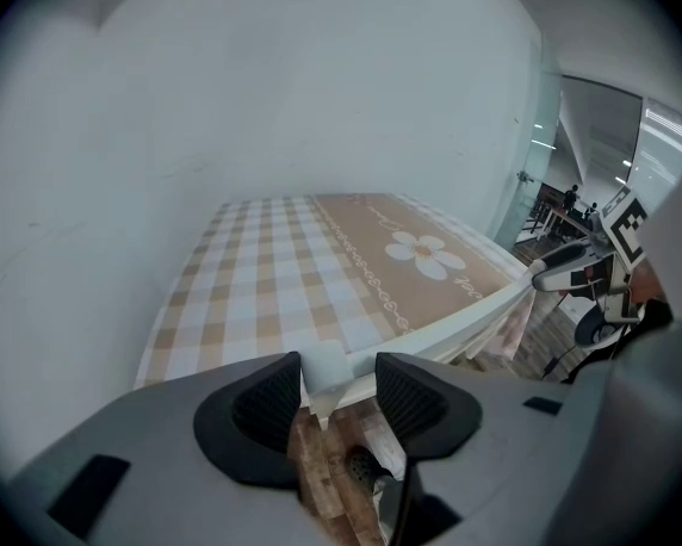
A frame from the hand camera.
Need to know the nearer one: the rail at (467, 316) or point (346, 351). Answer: the rail at (467, 316)
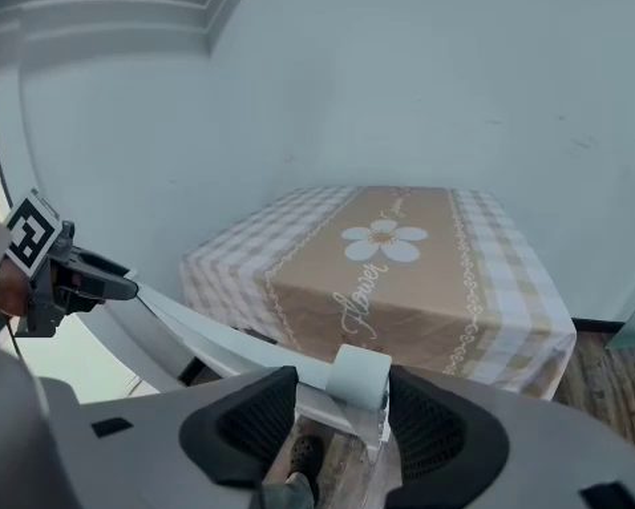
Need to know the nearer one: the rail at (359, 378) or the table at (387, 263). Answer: the rail
